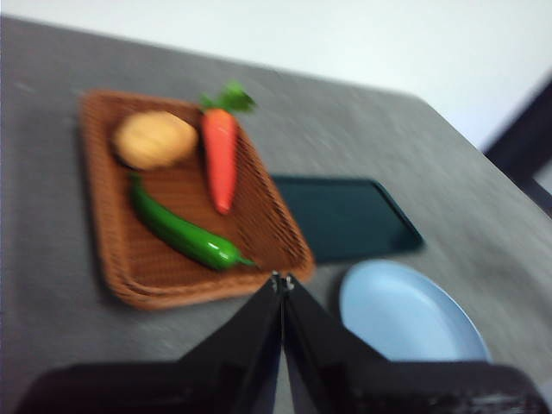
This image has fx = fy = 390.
Range to the dark-green pepper @ <182, 233>? In inches, please. Format: JSON
Answer: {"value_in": 15.1}
What's the depth to the brown wicker basket @ <108, 250>? In inches, please. Format: JSON
Answer: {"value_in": 12.2}
The spot at <108, 59> is how far from the camera? In inches, please. Format: JSON
Answer: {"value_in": 24.4}
Along the viewing direction, how far away is the red-orange carrot toy @ <220, 158>? In inches, please. Format: JSON
Answer: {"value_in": 18.8}
